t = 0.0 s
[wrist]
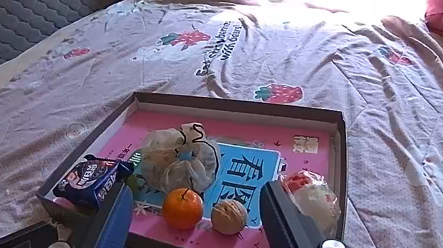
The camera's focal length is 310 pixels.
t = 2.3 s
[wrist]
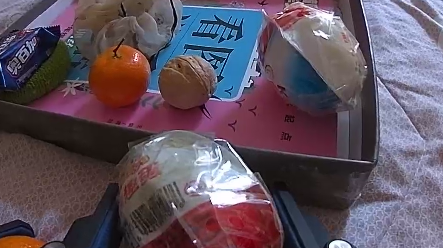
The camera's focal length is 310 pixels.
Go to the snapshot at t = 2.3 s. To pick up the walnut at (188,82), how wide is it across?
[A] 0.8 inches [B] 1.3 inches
B

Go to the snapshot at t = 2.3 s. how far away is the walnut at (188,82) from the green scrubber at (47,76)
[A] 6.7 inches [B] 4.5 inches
B

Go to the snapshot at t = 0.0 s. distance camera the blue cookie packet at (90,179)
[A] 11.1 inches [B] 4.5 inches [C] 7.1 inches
A

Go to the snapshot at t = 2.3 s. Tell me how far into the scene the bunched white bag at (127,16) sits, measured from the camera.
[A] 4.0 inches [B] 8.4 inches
B

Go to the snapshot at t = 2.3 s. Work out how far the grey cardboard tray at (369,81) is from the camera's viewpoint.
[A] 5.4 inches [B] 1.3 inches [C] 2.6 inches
A

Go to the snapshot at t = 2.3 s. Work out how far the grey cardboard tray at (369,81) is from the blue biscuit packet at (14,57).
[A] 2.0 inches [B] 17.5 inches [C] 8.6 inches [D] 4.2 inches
C

